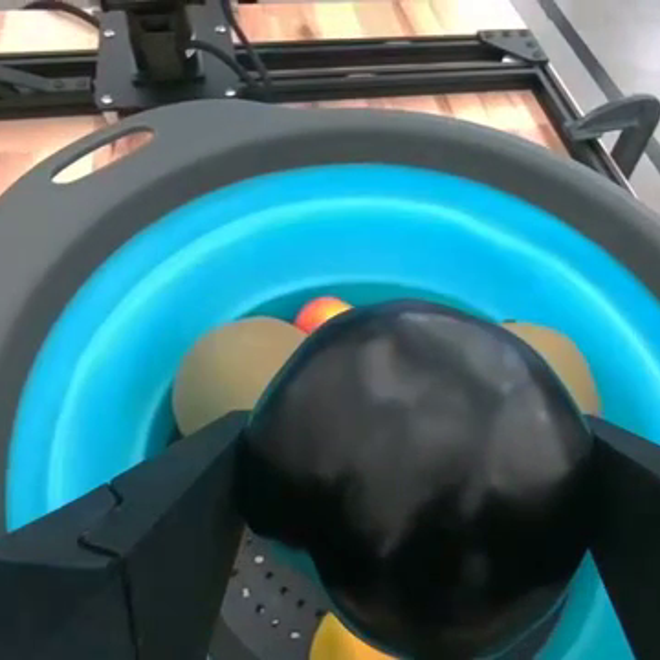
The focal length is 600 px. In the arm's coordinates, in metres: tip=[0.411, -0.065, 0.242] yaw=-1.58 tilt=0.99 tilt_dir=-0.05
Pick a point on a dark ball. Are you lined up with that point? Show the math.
Dark ball: at (417, 446)
Spot straight below the gripper: (422, 435)
Gap right in the picture ≈ -0.006 m
Gap up in the picture ≈ -0.014 m
Picture right, in the arm's axes = (cos(yaw), sin(yaw)) = (cos(-1.58), sin(-1.58)) = (-0.009, -1.000)
Picture up, in the arm's axes = (-sin(yaw), cos(yaw)) = (1.000, -0.009)
Move = gap right × picture right + gap up × picture up = -0.006 × (-0.009, -1.000) + (-0.014) × (1.000, -0.009) = (-0.014, 0.006) m
New position = tip + move = (0.411, -0.065) + (-0.014, 0.006) = (0.397, -0.059) m
Distance to move = √((-0.014)² + 0.006²) = 0.015 m
Lined up (within 0.02 m)? 0.015 < 0.02, so yes
